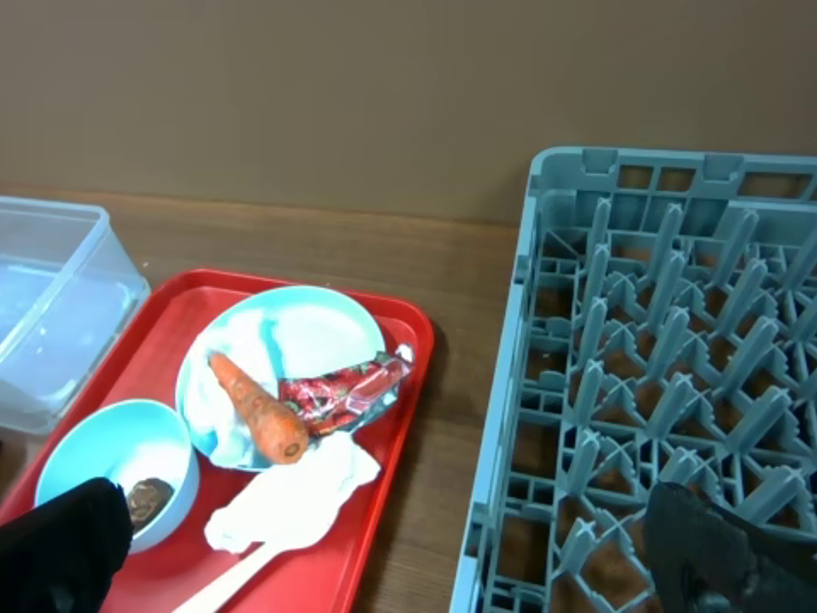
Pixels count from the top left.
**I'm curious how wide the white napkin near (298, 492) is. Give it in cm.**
4.8 cm

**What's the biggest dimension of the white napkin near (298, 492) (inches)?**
My estimate is 4.9 in.

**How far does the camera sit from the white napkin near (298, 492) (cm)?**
39.0 cm.

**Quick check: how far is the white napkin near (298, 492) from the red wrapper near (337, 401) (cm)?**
I'd say 7.5 cm.

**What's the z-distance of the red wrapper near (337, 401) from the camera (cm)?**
Looks like 43.1 cm.

